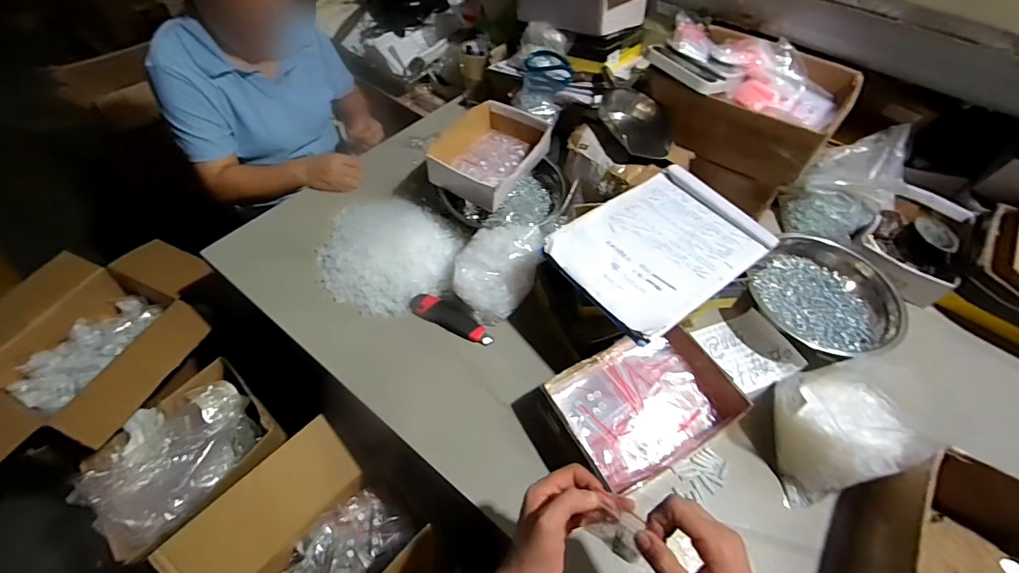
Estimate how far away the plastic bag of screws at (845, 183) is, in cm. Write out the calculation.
Edge pixels: (782, 229), (912, 128)
Physical size: about 33.0 cm
Apparent size = sqrt((912 - 782)^2 + (229 - 128)^2) = 165 px
Focal length: about 440 px
Distance = focal length * physical size / apparent size = 440 * 33.0 / 165 = 88.0 cm
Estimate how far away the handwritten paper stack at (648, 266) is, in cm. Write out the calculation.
Edge pixels: (588, 298), (719, 194)
Physical size: about 25.4 cm
Apparent size = sqrt((719 - 588)^2 + (298 - 194)^2) = 167 px
Distance = focal length * physical size / apparent size = 440 * 25.4 / 167 = 66.9 cm
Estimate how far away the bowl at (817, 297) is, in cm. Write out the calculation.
Edge pixels: (778, 236), (900, 341)
Physical size: about 28.0 cm
Apparent size = sqrt((900 - 778)^2 + (341 - 236)^2) = 161 px
Distance = focal length * physical size / apparent size = 440 * 28.0 / 161 = 76.5 cm
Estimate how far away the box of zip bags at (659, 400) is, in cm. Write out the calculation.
Edge pixels: (579, 448), (716, 363)
Physical size: about 24.1 cm
Apparent size = sqrt((716 - 579)^2 + (448 - 363)^2) = 161 px
Distance = focal length * physical size / apparent size = 440 * 24.1 / 161 = 65.9 cm
